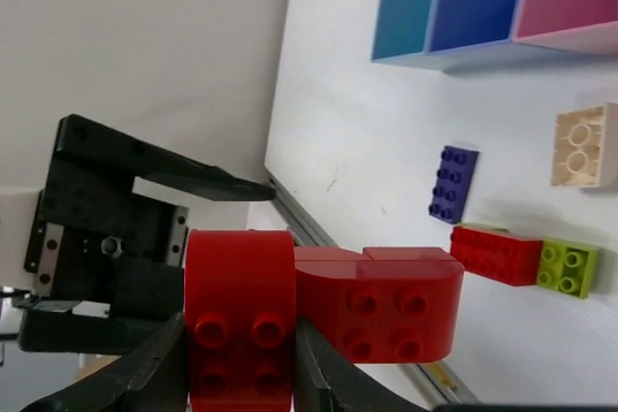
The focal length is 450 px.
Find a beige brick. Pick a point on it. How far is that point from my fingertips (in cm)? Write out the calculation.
Where the fingertips would meet: pixel (242, 320), depth: about 14.9 cm
Beige brick: pixel (584, 145), depth: about 26.4 cm
Forward = object depth - fingertip depth = 26.4 - 14.9 = 11.5 cm
Right of the fingertips: about 19.8 cm
Down from the fingertips: about -8.8 cm
Distance = sqrt(forward^2 + right^2 + down^2) = sqrt(11.5^2 + 19.8^2 + (-8.8)^2) = 24.5 cm
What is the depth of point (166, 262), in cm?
30.2
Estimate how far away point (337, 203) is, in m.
0.59
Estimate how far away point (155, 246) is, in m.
0.30
